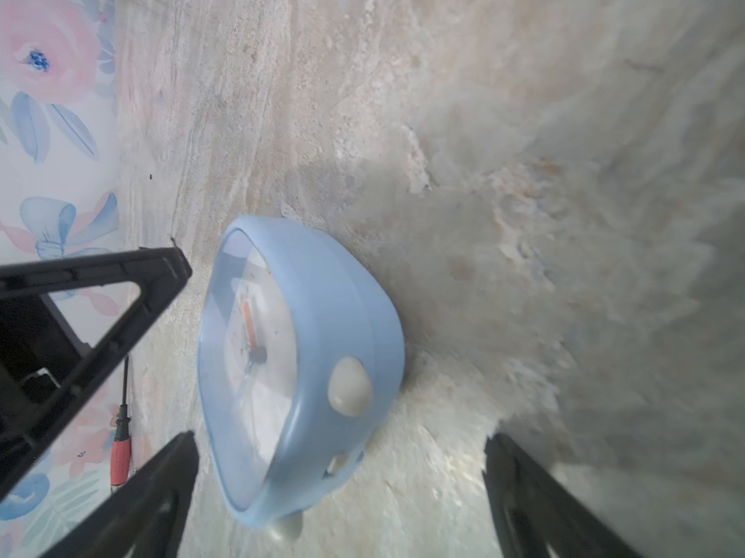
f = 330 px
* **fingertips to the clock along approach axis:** 0.6 centimeters
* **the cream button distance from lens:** 8.8 centimeters
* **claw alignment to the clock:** left: 1.2 centimeters and up: 3.0 centimeters
